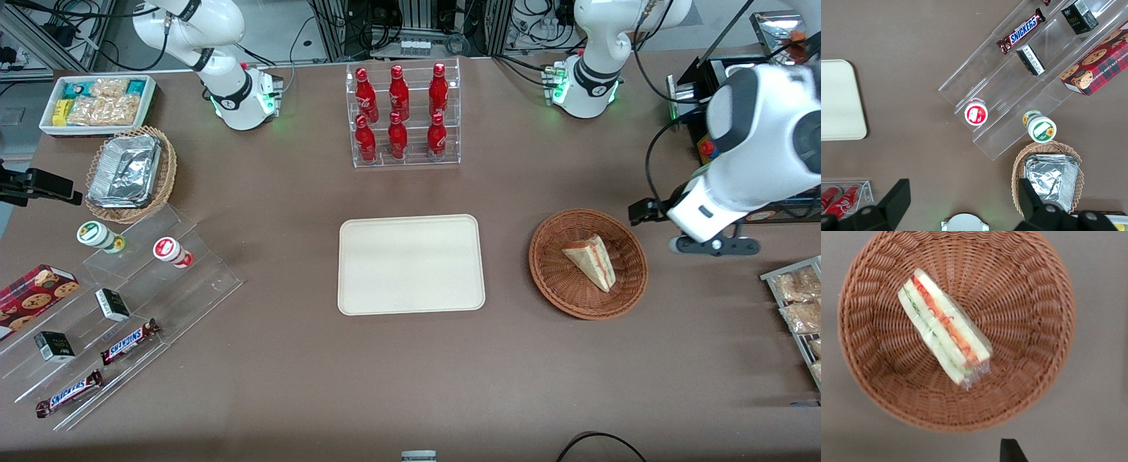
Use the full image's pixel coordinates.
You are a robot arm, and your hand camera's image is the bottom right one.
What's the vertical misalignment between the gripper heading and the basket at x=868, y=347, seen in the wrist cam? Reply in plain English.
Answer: To line the gripper up with the basket at x=868, y=347 in its own frame, it must move 0.3 cm up.
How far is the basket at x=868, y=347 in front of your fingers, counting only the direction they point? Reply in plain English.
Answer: Along the tool axis, the basket at x=868, y=347 sits beyond the tool tip by 26.3 cm.
